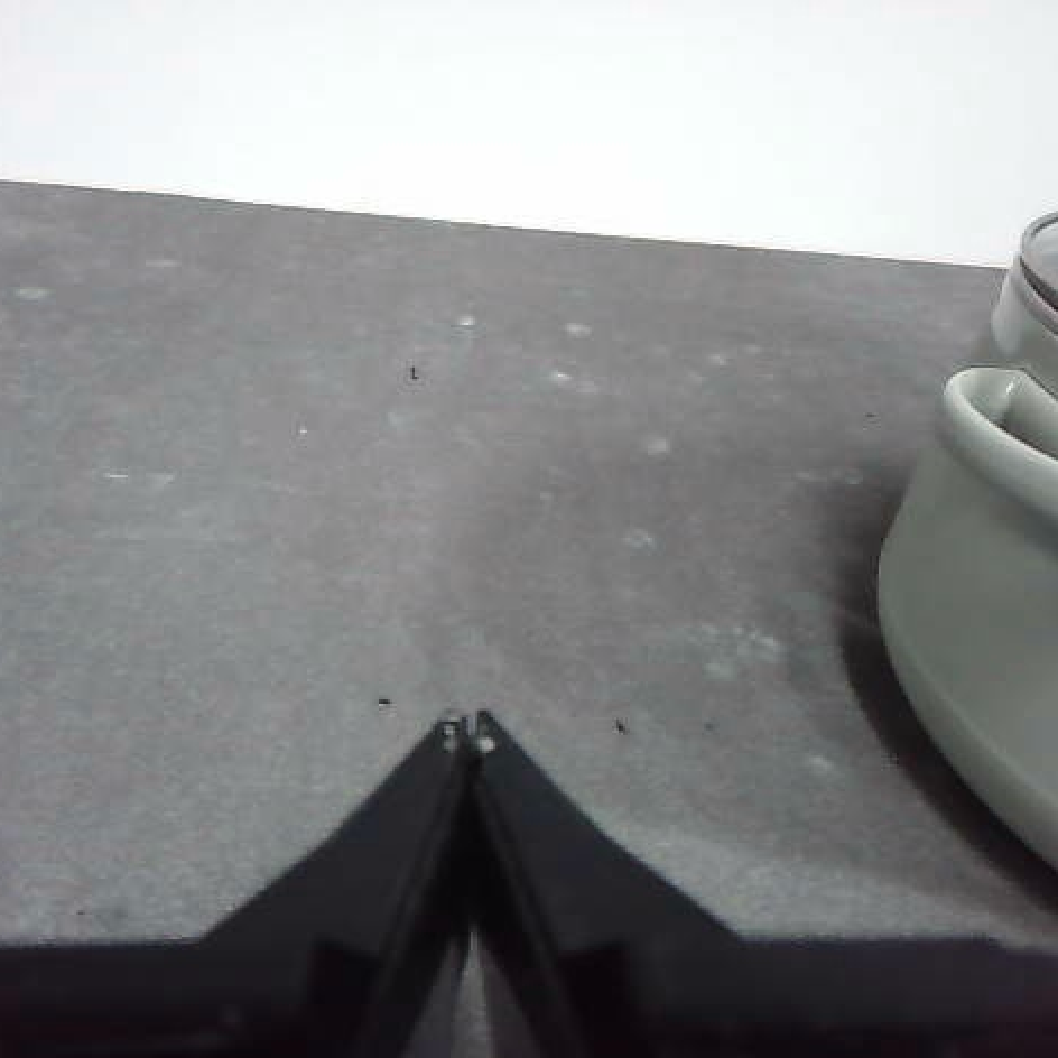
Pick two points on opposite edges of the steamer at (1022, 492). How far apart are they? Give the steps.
Actual span ≈ 16.3 cm
Opposite edges: (1022, 238), (1022, 837)
Apparent span = 837 - 238 = 599 px
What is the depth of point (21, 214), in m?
0.672
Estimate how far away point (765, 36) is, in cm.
69.0
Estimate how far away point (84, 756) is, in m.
0.282
